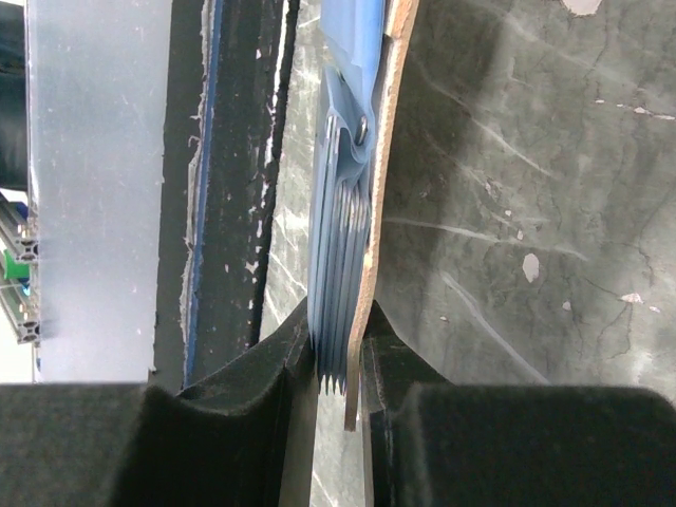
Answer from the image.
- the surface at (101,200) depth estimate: 416 millimetres
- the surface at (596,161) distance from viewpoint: 124 millimetres
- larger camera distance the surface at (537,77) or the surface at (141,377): the surface at (141,377)
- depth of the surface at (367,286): 109 millimetres
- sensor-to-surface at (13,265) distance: 718 millimetres
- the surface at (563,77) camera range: 128 millimetres
